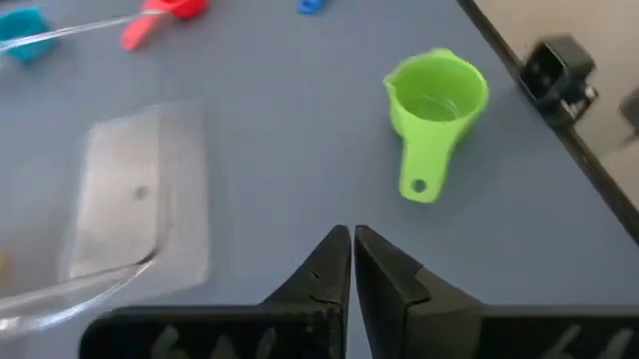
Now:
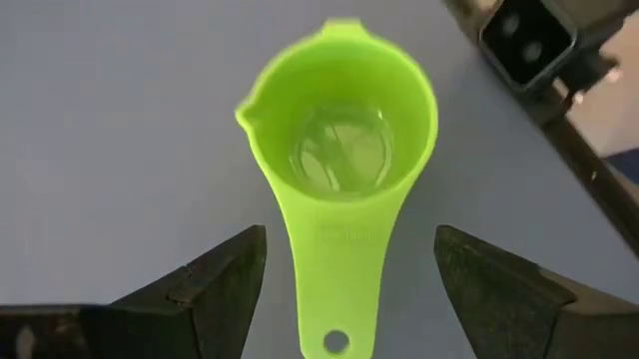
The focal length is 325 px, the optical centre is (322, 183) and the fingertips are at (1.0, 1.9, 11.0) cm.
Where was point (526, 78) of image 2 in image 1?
[541, 94]
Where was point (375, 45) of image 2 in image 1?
[458, 61]
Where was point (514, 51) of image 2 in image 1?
[536, 79]
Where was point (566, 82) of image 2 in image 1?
[566, 99]
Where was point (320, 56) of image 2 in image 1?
[428, 64]
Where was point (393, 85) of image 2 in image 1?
[462, 82]
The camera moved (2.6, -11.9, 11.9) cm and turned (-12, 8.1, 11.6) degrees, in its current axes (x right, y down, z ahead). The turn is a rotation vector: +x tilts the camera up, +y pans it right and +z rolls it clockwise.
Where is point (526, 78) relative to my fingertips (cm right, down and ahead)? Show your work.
Match in image 1: (541, 94)
Lens distortion: small
With the camera's turn undone = (541, 94) rotated by (12, -8.1, -11.6) degrees = (468, -14)
Disparity in y = -14 - 78 = -92 px
Pixels from centre = -14 - 183 = -197 px
Depth = (focal length · move down - pixels from centre · move ahead) / disparity = (325 · (-11.9) - (-197) · 11.9) / (-92) = (-3867.5 - (-2344.3)) / (-92) = -1523.2 / (-92) = 16.6 cm
Right of the camera ≈ 10.6 cm
Down from the camera ≈ -5.5 cm
From the fingertips = (right, down, depth) - fingertips = (10.6, -5.5, 16.6) - (1.0, 1.9, 11.0) = (9.6, -7.4, 5.6) cm
Between the fingers? no
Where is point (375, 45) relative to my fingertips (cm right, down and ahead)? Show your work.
Match in image 1: (458, 61)
Lens distortion: small
With the camera's turn undone = (458, 61) rotated by (12, -8.1, -11.6) degrees = (383, -40)
Disparity in y = -40 - 45 = -85 px
Pixels from centre = -40 - 183 = -223 px
Depth = (focal length · move down - pixels from centre · move ahead) / disparity = (325 · (-11.9) - (-223) · 11.9) / (-85) = (-3867.5 - (-2653.7)) / (-85) = -1213.8 / (-85) = 14.3 cm
Right of the camera = (x - centre x) · depth / focal length = (375 - 322) · 14.3 / 325 = 2.3 cm
Down from the camera = (y - centre y) · depth / focal length = (45 - 183) · 14.3 / 325 = -6.1 cm
From the fingertips = (right, down, depth) - fingertips = (2.3, -6.1, 14.3) - (1.0, 1.9, 11.0) = (1.3, -8.0, 3.3) cm
Between the fingers? no
